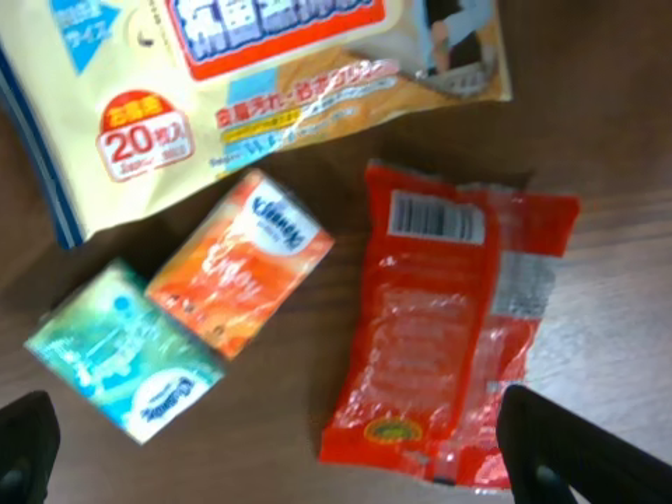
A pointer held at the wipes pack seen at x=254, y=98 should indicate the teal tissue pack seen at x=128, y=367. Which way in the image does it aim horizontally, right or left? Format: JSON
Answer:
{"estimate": "left"}
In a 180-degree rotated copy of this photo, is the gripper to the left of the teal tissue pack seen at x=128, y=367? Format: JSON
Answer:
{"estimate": "yes"}
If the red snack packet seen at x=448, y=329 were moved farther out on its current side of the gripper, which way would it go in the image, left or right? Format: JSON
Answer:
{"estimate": "right"}
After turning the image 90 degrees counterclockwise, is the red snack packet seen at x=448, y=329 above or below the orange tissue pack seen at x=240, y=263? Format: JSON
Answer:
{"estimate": "above"}
